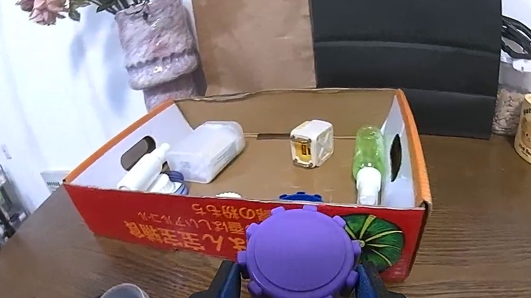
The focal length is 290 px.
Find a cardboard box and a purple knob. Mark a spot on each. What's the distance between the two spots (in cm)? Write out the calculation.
Cardboard box: at (207, 224), depth ≈ 19.0 cm
Purple knob: at (298, 262), depth ≈ 11.4 cm
Difference in the image plane ≈ 6.3 cm
Depth difference = 19.0 - 11.4 = 7.6 cm
Distance = sqrt(difference in the image plane^2 + depth difference^2) = sqrt(6.3^2 + 7.6^2) = 9.9 cm
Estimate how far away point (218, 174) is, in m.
0.33
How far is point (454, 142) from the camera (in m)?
0.34
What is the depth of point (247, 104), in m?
0.37
